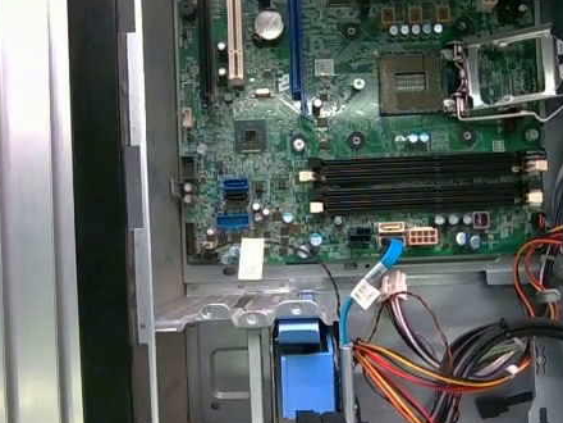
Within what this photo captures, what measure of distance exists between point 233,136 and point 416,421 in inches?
8.36

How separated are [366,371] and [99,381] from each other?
16.5cm

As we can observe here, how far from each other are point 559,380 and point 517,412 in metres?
0.069

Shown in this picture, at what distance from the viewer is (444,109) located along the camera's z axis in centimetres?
34.3

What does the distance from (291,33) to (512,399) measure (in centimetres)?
29.3

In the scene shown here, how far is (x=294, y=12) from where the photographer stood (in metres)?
0.350

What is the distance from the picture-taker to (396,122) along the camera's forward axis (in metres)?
0.345

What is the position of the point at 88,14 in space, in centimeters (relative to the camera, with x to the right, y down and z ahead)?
(-7.3, -7.4, 19.6)

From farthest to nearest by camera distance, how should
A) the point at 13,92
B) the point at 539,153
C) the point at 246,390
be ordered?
1. the point at 13,92
2. the point at 246,390
3. the point at 539,153

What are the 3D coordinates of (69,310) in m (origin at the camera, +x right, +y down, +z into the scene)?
(-0.154, 0.072, 0.366)

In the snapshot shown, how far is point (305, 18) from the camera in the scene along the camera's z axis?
0.352 m

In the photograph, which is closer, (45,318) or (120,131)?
(120,131)

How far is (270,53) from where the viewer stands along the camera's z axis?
0.351m

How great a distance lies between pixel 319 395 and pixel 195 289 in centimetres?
17.0

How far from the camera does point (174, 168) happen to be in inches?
13.26

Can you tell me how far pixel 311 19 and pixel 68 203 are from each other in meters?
0.216

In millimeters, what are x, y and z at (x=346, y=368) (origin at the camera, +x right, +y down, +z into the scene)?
(27, 66, 208)

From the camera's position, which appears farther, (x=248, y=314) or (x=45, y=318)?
(x=45, y=318)

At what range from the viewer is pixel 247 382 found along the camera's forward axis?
0.352m

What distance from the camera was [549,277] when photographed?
0.316 meters

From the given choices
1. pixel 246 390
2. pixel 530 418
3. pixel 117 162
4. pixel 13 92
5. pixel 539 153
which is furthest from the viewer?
pixel 13 92

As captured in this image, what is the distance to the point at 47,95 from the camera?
14.84 inches

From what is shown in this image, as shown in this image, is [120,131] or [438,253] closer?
[120,131]
